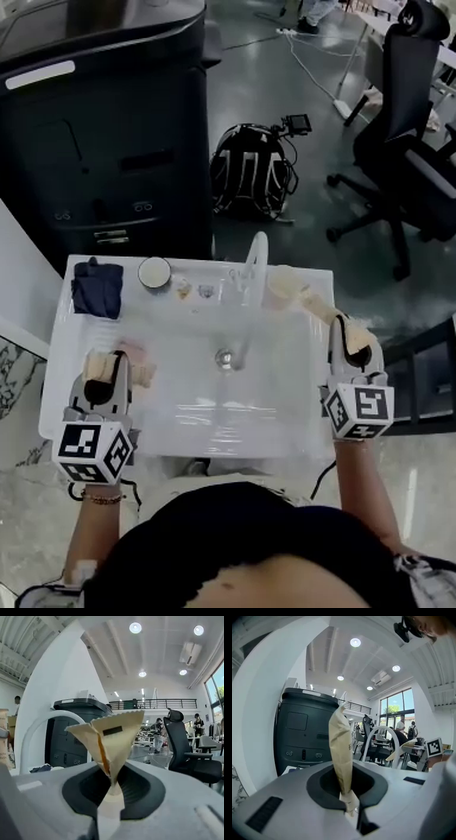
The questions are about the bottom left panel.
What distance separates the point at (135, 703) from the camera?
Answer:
5.52 m
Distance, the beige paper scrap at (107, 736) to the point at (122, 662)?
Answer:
6.07 m
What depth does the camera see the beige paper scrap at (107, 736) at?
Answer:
0.07 m
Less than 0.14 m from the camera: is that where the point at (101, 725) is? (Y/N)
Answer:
Y
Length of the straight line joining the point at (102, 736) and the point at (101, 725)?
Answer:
0.01 m
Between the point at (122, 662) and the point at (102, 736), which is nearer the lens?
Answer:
The point at (102, 736)
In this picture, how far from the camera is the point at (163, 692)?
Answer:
4.63 m
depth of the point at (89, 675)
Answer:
2.30 m
